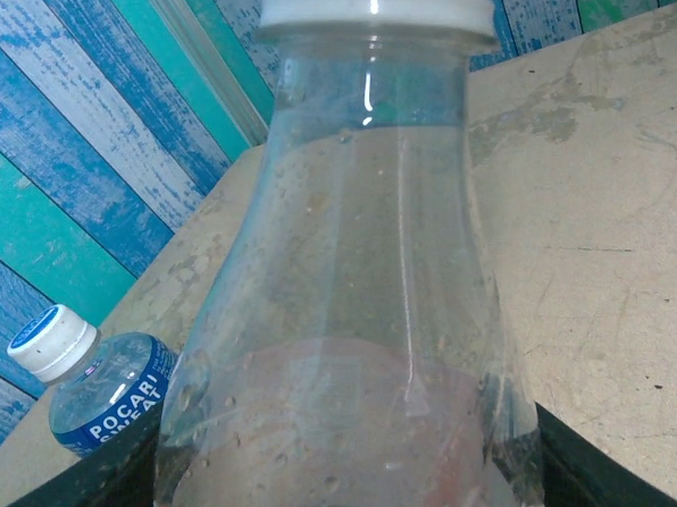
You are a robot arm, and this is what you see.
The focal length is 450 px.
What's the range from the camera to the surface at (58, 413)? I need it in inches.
8.1 in.
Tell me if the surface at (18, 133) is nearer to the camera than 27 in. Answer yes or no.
Yes.
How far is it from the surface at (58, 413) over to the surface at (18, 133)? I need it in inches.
18.8 in.
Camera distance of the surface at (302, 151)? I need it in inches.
2.8 in.
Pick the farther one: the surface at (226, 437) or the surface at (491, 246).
The surface at (491, 246).
